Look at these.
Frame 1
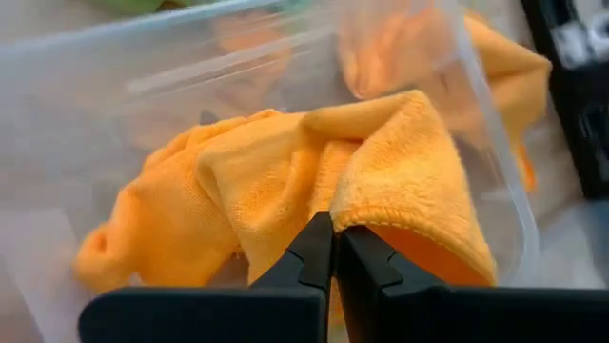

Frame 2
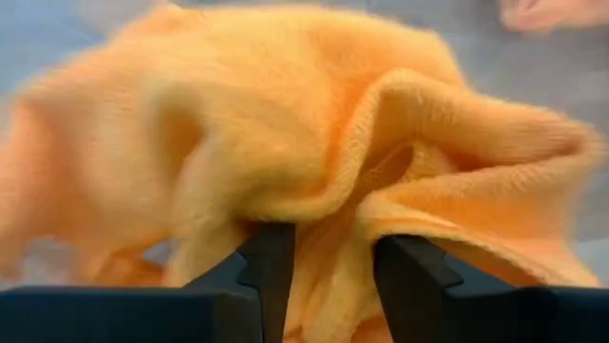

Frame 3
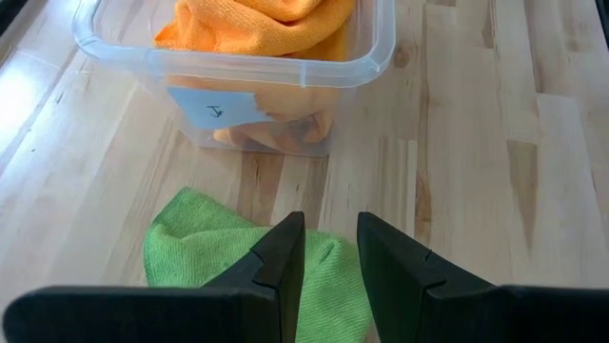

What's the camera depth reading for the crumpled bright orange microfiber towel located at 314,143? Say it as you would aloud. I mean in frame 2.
nine centimetres

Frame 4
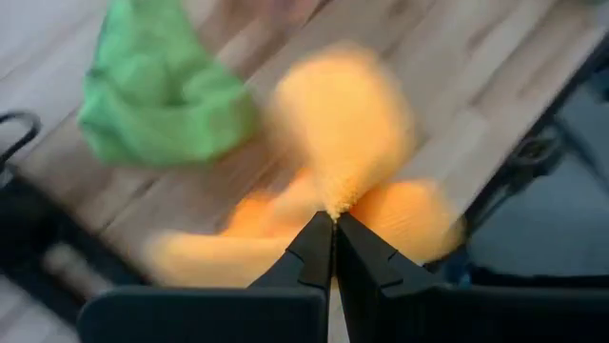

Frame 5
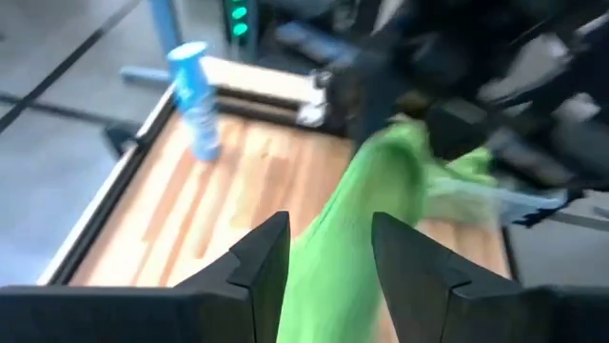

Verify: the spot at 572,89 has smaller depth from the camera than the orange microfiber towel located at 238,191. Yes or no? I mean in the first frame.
no

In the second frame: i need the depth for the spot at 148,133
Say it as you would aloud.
ten centimetres

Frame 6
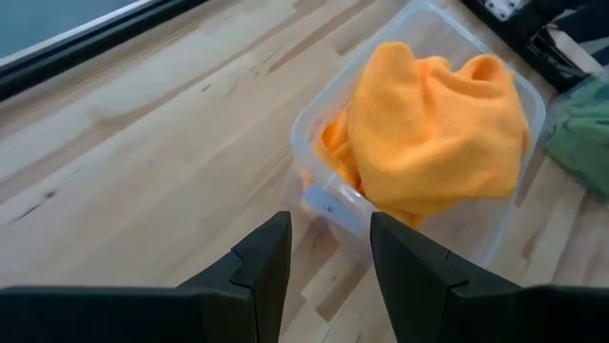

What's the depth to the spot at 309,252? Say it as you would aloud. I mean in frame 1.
seven centimetres

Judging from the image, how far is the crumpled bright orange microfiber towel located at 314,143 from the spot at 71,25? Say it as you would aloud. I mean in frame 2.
fifteen centimetres

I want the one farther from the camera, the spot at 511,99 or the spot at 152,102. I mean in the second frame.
the spot at 511,99

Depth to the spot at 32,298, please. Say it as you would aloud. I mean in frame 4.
thirty centimetres

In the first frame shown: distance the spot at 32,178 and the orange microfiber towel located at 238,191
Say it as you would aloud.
sixteen centimetres

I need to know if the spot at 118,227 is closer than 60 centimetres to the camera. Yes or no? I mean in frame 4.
yes

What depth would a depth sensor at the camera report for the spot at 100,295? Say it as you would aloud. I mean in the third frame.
three centimetres

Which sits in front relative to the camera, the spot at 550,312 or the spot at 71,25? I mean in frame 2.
the spot at 550,312

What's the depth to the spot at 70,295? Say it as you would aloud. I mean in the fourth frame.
thirty centimetres

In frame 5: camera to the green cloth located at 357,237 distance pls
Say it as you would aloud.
fifteen centimetres

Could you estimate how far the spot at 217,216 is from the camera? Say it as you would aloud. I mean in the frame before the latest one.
fifty-six centimetres

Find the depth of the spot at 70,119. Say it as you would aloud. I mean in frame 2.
eleven centimetres

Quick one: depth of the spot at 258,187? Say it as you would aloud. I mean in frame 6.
thirty-six centimetres

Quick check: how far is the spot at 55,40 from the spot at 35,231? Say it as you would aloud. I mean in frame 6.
twenty-one centimetres

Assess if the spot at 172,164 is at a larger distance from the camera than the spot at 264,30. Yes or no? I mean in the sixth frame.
no

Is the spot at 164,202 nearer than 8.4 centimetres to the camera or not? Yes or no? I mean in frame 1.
no

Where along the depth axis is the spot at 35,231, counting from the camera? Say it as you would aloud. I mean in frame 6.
twenty-nine centimetres

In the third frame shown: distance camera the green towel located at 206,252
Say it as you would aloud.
twenty-four centimetres

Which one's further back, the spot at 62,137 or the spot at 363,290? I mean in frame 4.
the spot at 62,137

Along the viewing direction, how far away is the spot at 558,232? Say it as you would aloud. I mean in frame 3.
twenty-nine centimetres

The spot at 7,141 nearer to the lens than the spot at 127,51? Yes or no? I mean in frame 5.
yes

